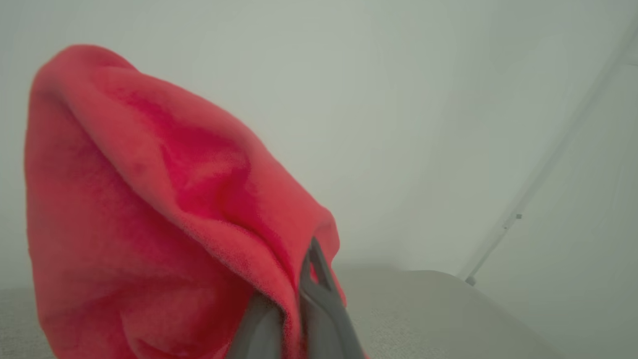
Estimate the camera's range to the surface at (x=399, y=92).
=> The surface at (x=399, y=92) appears at a camera distance of 0.574 meters.
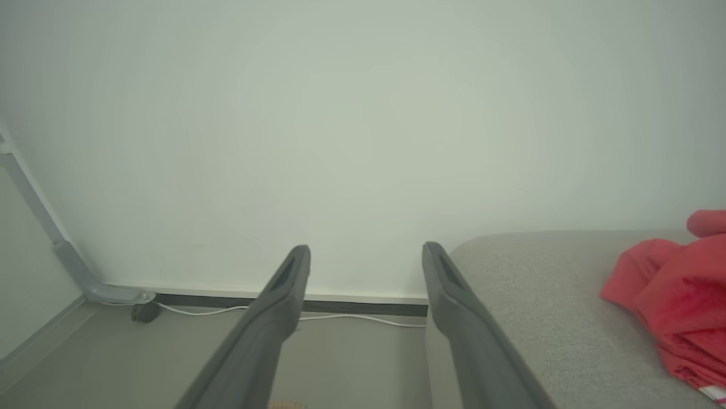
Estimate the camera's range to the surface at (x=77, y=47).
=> The surface at (x=77, y=47) appears at a camera distance of 0.484 meters.
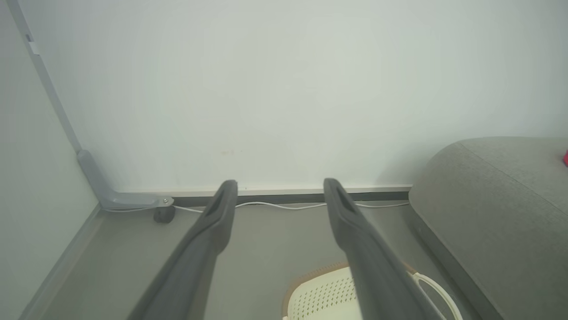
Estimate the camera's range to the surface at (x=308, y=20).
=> The surface at (x=308, y=20) appears at a camera distance of 0.468 meters.
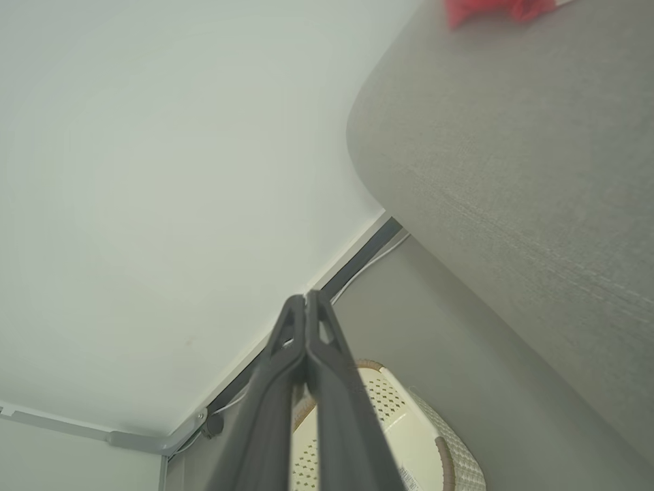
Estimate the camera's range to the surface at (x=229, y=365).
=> The surface at (x=229, y=365) appears at a camera distance of 0.886 meters.
